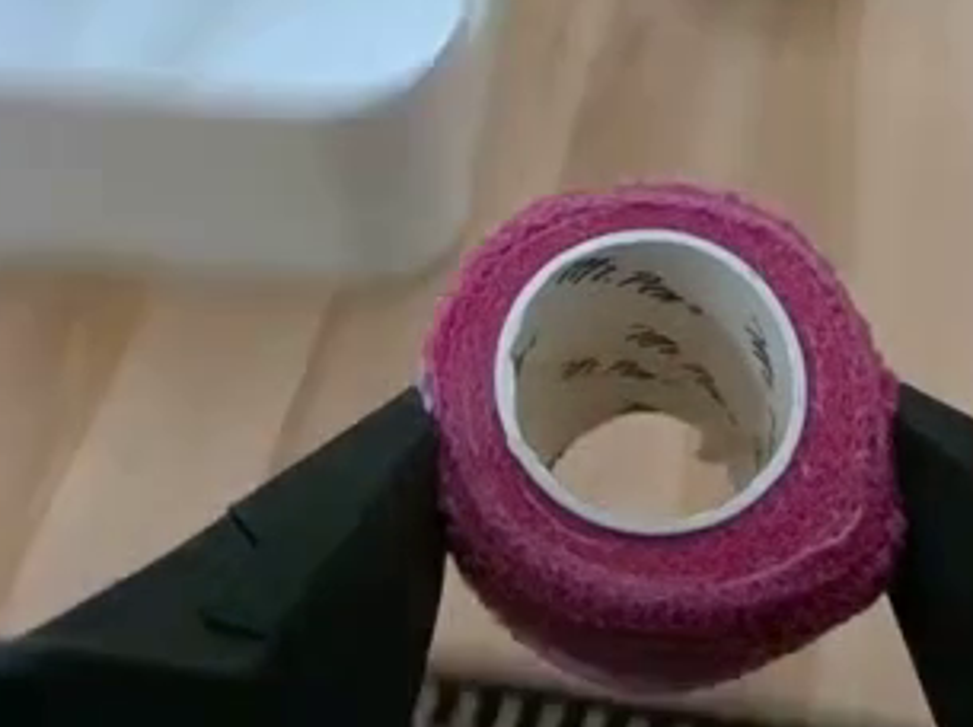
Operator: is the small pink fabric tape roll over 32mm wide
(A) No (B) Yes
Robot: (B) Yes
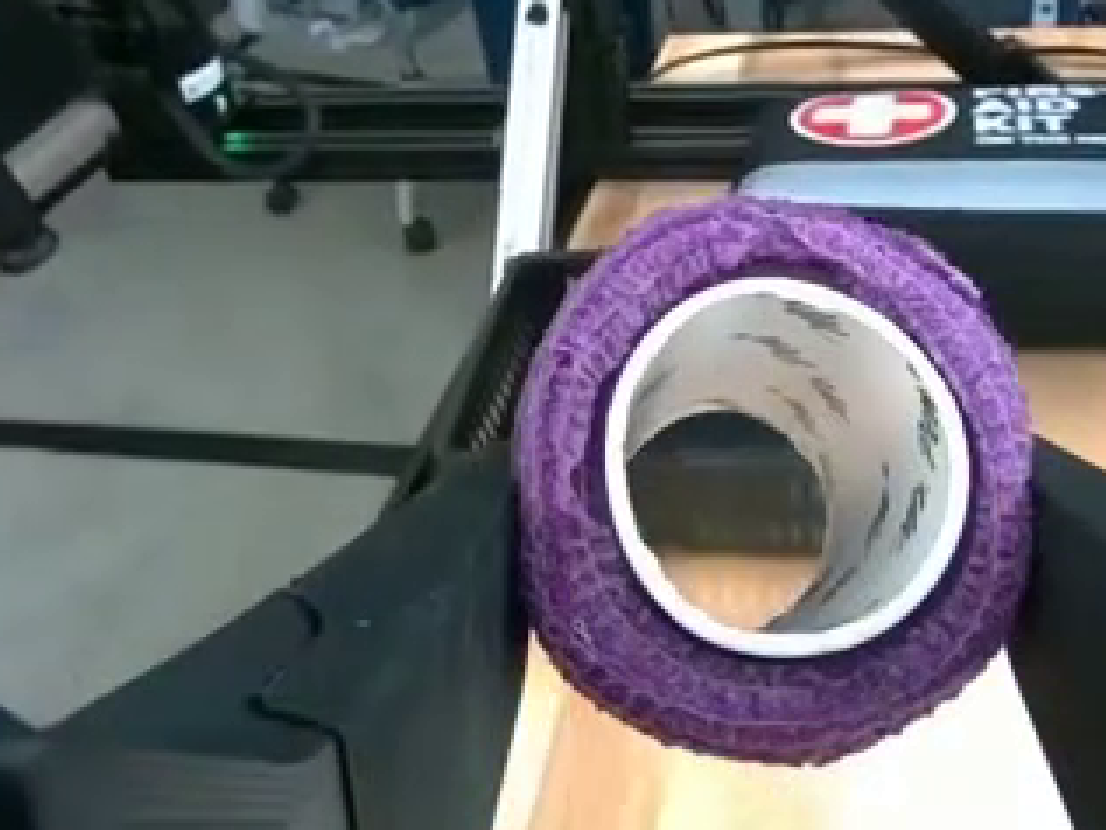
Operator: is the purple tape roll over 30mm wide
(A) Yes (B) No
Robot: (A) Yes
